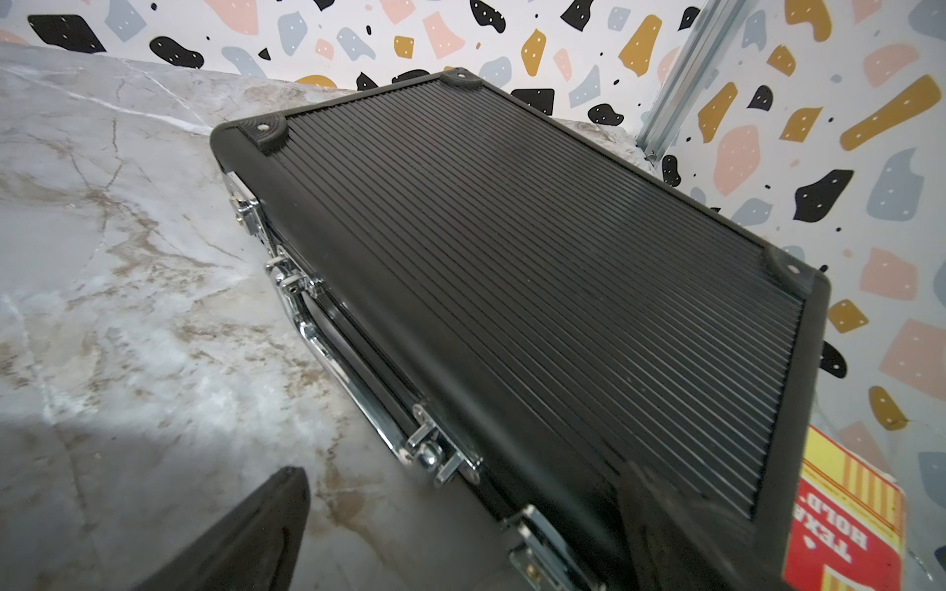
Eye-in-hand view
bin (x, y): bin not found
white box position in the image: not in view
